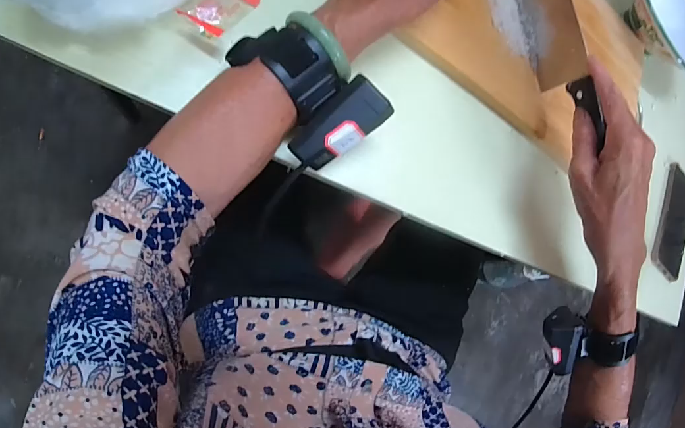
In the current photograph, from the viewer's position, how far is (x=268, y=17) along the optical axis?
302 millimetres

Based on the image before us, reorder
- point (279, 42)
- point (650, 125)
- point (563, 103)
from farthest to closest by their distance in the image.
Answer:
point (650, 125)
point (563, 103)
point (279, 42)

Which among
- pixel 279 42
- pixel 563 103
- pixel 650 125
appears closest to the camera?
pixel 279 42

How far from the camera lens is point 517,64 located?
0.350m

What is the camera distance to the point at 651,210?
0.430m

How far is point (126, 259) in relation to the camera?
0.670ft

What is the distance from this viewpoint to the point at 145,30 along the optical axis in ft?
0.890

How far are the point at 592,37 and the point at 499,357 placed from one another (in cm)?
104.3

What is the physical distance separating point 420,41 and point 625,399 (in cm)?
40.4

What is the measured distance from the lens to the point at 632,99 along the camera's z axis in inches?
16.25

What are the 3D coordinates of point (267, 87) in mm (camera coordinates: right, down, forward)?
(-48, -79, 245)

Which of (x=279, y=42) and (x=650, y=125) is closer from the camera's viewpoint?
(x=279, y=42)

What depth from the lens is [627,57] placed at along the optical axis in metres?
0.410

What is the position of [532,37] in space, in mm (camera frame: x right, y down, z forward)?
(187, -175, 344)

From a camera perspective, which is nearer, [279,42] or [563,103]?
[279,42]

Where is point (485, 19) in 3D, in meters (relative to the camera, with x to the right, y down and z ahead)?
(0.135, -0.187, 0.341)

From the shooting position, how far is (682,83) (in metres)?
0.490

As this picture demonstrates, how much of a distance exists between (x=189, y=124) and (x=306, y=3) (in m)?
0.158

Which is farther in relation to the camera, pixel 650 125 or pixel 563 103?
pixel 650 125

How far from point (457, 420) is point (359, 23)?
354 mm

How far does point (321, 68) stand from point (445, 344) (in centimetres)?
36.4

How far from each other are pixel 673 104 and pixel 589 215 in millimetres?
429

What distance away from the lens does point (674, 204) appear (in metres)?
0.434
